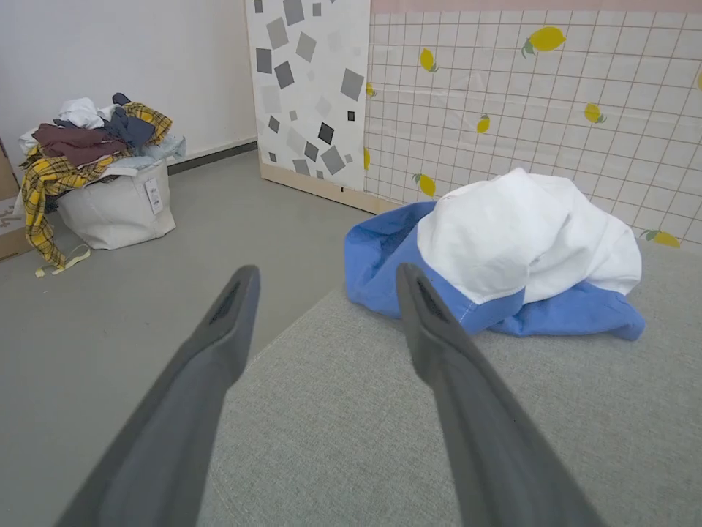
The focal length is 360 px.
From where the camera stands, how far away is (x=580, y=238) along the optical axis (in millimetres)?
296

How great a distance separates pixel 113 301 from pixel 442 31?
3.724 feet

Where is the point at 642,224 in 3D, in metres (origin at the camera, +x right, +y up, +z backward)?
(0.684, 0.093, -0.904)

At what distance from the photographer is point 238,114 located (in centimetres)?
183.8

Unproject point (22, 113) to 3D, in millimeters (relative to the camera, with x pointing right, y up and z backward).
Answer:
(-1170, 537, -1123)

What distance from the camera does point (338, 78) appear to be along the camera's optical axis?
116.5 cm

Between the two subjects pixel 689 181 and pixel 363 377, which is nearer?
pixel 363 377

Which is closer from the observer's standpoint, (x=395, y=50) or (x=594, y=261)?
(x=594, y=261)

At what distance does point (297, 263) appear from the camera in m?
1.084

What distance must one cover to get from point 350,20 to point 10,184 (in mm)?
1160

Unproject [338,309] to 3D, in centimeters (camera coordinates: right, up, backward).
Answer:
(-1.3, -4.5, -35.7)

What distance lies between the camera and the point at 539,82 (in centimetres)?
88.8

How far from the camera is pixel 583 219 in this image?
29.9 cm

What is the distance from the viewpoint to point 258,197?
1.496 m

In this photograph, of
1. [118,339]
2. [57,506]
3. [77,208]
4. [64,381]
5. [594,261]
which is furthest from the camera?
[77,208]

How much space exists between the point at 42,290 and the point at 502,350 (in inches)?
47.26

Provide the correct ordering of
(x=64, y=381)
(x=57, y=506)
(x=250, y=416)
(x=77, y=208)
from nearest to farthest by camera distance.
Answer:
(x=250, y=416) < (x=57, y=506) < (x=64, y=381) < (x=77, y=208)

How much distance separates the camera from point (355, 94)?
3.803ft

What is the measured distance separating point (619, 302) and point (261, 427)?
30.1 centimetres

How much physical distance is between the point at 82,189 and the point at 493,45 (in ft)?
3.898

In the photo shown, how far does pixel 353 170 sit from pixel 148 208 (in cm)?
71.5

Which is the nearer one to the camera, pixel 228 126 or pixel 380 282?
pixel 380 282

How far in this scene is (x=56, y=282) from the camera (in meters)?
0.978
